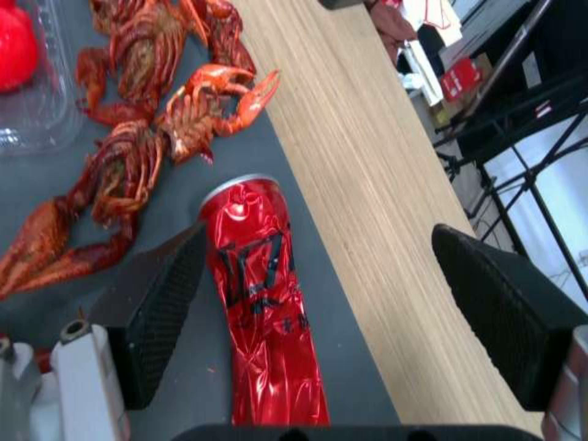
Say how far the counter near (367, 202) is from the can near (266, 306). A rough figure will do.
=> 7 inches
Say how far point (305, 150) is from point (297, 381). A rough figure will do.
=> 6 inches
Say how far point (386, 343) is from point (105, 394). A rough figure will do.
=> 10 inches
